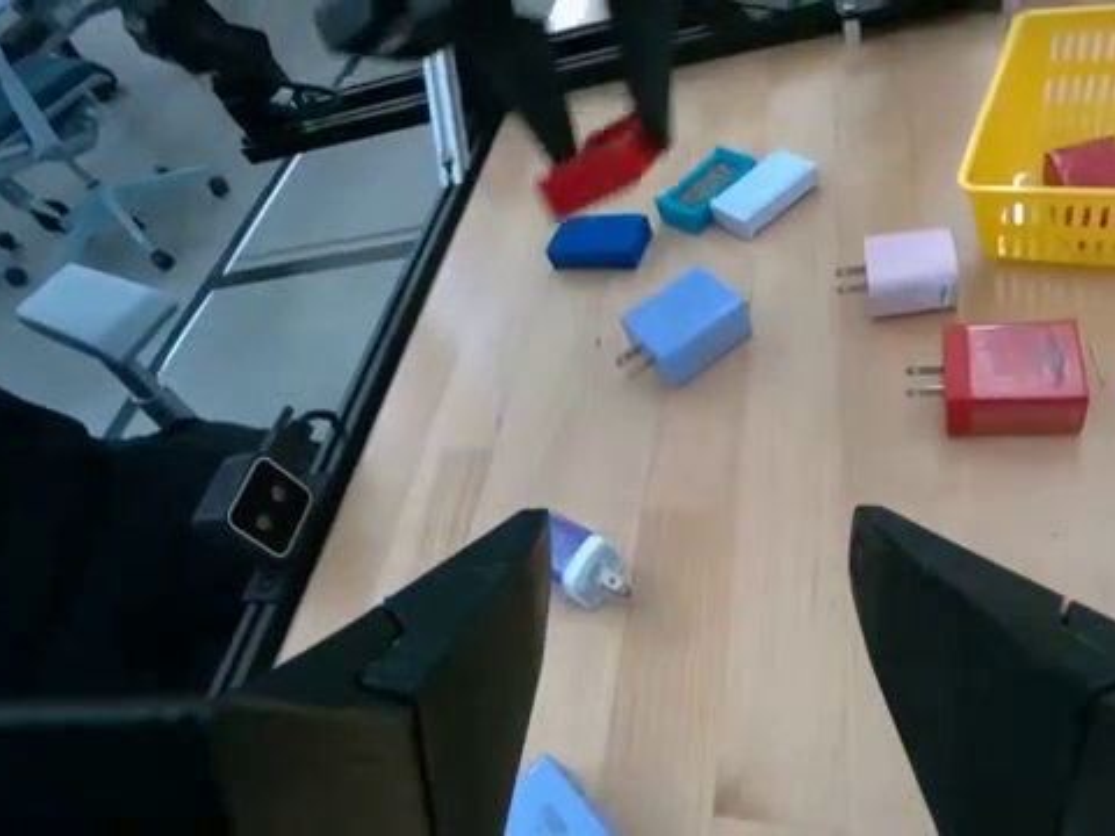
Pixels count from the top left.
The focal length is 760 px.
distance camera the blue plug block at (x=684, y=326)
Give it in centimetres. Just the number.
39.4
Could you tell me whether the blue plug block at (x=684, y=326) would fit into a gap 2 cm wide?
no
